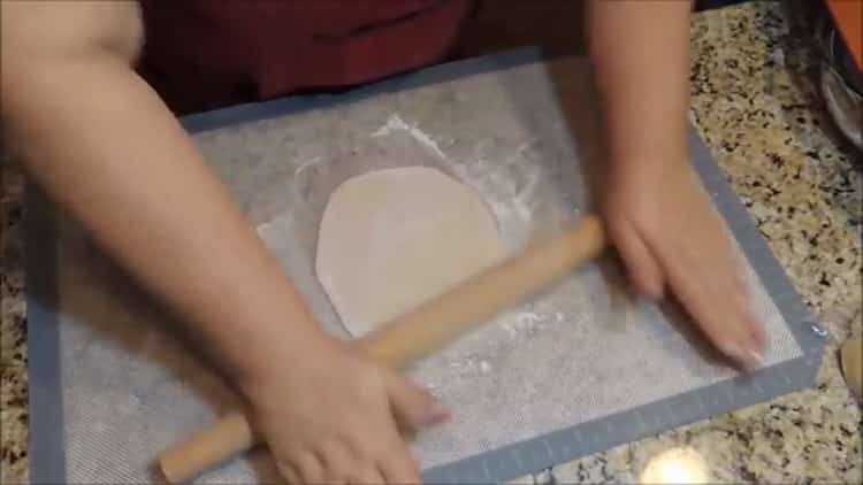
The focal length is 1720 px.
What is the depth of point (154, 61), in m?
1.473
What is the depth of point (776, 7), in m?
1.457
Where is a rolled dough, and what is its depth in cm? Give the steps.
Location: (401, 243)
Endpoints: (320, 279), (483, 206)
Apparent size = sqrt((483 - 320)**2 + (279 - 206)**2) = 179 px
Physical size ~ 13.6 cm
Distance = focal length * physical size / apparent size = 1720 * 13.6 / 179 = 130.7 cm
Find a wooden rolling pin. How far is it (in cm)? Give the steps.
Location: (418, 333)
Endpoints: (162, 471), (601, 230)
Apparent size = sqrt((601 - 162)**2 + (471 - 230)**2) = 501 px
Physical size ~ 36.2 cm
Distance = focal length * physical size / apparent size = 1720 * 36.2 / 501 = 124.3 cm
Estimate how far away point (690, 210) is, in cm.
129.3
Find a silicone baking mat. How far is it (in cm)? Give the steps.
Location: (488, 371)
Endpoints: (28, 320), (776, 262)
Apparent size = sqrt((776 - 28)**2 + (320 - 262)**2) = 750 px
Physical size ~ 55.8 cm
Distance = focal length * physical size / apparent size = 1720 * 55.8 / 750 = 128.0 cm
